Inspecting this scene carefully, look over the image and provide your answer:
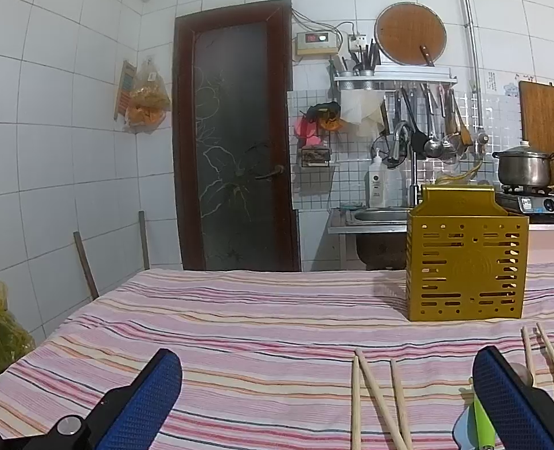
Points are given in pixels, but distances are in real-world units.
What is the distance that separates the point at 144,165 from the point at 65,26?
92.7 centimetres

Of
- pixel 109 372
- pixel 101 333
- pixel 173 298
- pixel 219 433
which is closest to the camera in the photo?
pixel 219 433

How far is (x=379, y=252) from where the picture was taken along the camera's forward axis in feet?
4.093

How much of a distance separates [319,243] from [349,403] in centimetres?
152.2

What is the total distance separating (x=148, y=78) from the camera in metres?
1.695

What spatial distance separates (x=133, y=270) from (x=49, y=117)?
0.942 m

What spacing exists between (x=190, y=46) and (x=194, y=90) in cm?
27.3

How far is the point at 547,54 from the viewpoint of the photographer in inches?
54.98

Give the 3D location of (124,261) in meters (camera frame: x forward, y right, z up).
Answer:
(1.742, -0.811, -0.178)

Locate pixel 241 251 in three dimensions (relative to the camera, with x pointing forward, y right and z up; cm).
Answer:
(189.1, -19.3, -14.2)

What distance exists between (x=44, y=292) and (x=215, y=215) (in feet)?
3.237

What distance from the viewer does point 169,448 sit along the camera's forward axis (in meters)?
0.210

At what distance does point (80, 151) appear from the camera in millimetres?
1417

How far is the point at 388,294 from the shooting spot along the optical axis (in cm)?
48.7

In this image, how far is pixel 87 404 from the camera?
9.99 inches

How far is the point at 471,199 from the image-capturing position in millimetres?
434

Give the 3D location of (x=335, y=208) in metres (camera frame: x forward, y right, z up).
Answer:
(1.725, 0.287, 0.080)

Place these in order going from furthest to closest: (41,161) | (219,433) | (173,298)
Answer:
(41,161), (173,298), (219,433)

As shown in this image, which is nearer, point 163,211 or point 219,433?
point 219,433

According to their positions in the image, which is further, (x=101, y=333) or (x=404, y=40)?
(x=404, y=40)

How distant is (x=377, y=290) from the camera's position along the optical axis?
0.508 metres

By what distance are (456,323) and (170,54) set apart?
1.967 meters

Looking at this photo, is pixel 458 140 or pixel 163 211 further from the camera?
pixel 163 211
